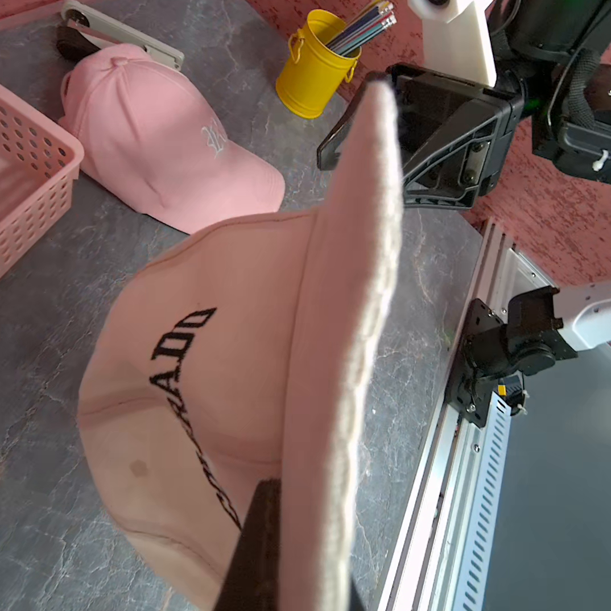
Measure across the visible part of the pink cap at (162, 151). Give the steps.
Real span ≈ 13.8 cm
Edge pixels: (118, 196), (209, 105)
Apparent span = √((209 − 118)² + (196 − 105)²) = 129 px
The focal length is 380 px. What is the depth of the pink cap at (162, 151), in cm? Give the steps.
Depth = focal length × real span ÷ apparent span = 380 × 13.8 ÷ 129 = 40.7 cm
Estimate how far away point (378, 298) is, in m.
0.070
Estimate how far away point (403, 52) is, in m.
0.675
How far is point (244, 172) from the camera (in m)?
0.492
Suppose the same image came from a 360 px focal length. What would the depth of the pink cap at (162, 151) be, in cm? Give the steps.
Depth = focal length × real span ÷ apparent span = 360 × 13.8 ÷ 129 = 38.5 cm
